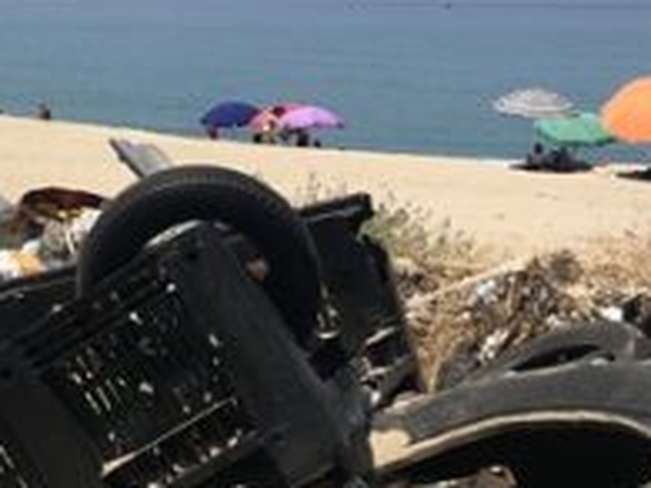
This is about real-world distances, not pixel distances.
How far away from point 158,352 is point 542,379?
1.22m

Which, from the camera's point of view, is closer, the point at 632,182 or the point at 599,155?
the point at 632,182

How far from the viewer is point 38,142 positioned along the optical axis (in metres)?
23.3

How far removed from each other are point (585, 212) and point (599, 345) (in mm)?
12645

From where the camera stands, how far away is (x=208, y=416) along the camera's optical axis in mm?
3716

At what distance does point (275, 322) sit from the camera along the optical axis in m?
3.69

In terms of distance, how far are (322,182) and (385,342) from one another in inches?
530

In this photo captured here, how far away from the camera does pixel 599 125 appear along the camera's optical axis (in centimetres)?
2841

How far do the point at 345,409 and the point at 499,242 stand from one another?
9949mm

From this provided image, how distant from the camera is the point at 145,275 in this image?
367 cm

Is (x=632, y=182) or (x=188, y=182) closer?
(x=188, y=182)

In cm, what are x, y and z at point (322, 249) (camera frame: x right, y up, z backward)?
(-1, -2, -505)

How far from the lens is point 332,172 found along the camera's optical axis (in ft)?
67.7

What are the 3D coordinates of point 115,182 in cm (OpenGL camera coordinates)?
(-226, 67, -1797)

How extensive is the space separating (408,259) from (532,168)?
17.3 m

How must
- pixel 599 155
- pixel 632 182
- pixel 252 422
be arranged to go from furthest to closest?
pixel 599 155 → pixel 632 182 → pixel 252 422

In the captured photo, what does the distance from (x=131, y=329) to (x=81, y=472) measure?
34 centimetres

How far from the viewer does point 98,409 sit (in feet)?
12.3

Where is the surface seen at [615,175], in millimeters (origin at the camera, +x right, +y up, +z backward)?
(4194, 997, -25718)

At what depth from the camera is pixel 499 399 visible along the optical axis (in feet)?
14.6

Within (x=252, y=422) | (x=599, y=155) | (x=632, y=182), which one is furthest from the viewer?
(x=599, y=155)

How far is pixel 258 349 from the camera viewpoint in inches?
144
